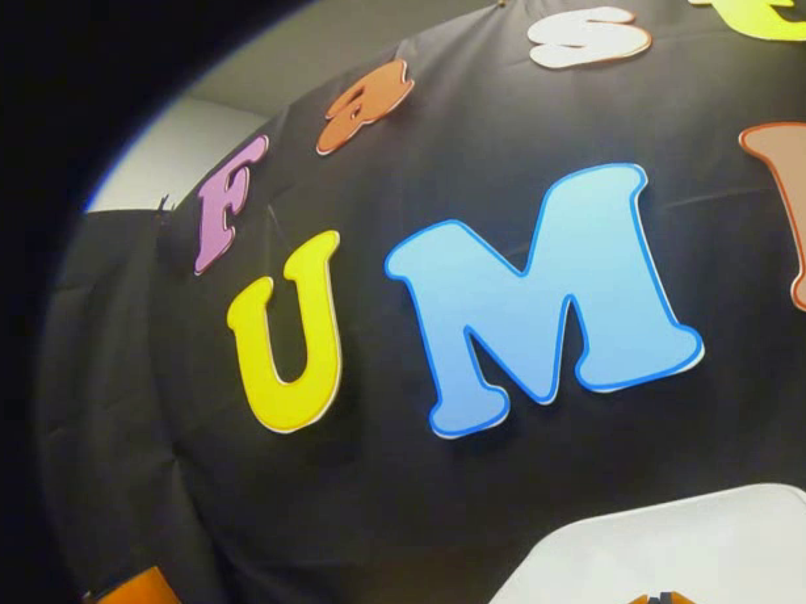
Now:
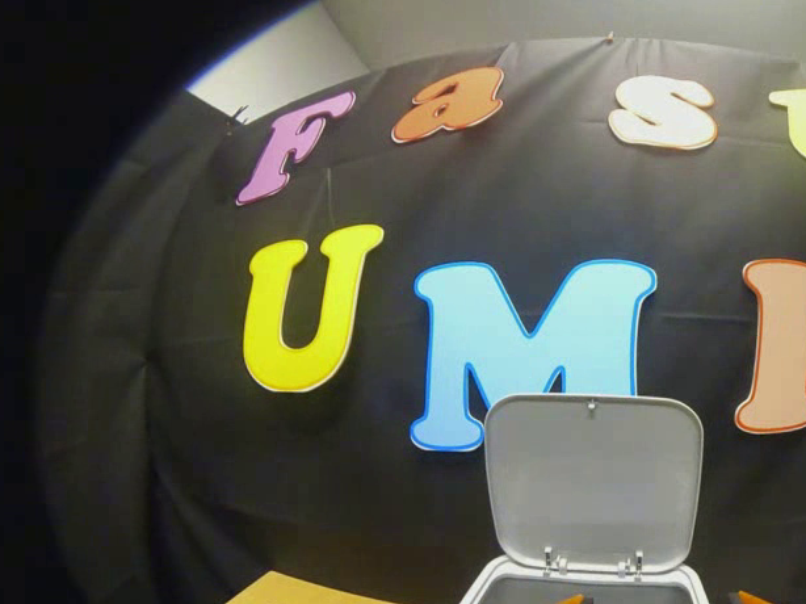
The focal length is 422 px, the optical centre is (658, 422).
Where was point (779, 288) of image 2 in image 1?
[785, 150]
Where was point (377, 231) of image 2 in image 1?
[332, 235]
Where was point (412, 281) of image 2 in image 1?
[383, 267]
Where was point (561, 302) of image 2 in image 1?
[546, 228]
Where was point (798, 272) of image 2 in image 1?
[799, 132]
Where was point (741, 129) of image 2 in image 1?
[673, 30]
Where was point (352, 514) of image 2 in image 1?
[409, 532]
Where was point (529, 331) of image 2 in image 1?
[521, 269]
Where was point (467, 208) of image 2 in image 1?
[415, 177]
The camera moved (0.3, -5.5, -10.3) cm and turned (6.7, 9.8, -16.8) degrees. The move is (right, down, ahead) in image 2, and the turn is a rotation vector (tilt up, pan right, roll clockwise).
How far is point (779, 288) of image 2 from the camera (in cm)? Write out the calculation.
Match in image 1: (785, 150)
Lens distortion: too large to triangulate
Depth ≈ 57.9 cm
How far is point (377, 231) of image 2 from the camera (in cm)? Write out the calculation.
Match in image 1: (332, 235)
Lens distortion: too large to triangulate
Depth ≈ 46.9 cm
